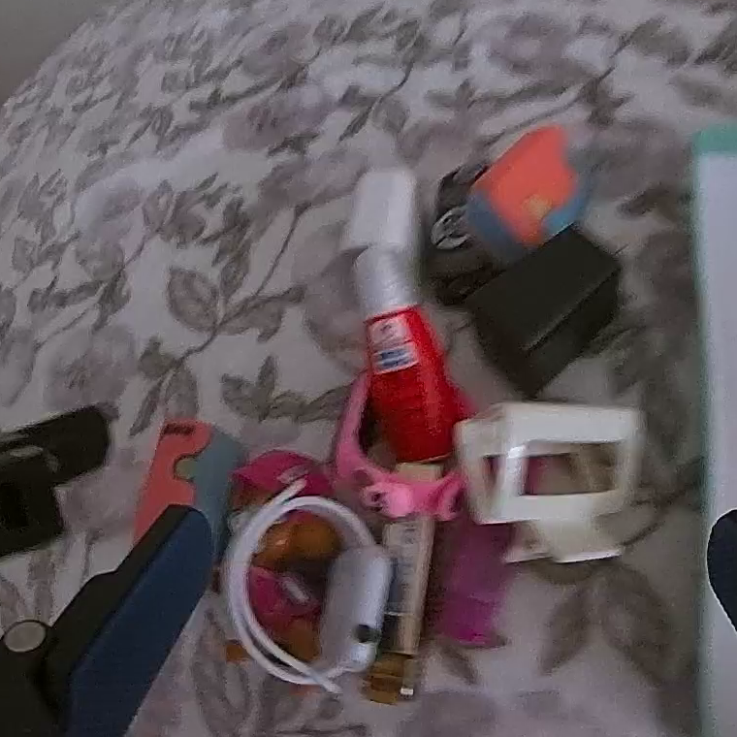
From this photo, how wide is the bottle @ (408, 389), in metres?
approx. 0.025 metres

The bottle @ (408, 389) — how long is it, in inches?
approx. 2.8 inches

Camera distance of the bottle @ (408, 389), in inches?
approx. 7.8 inches

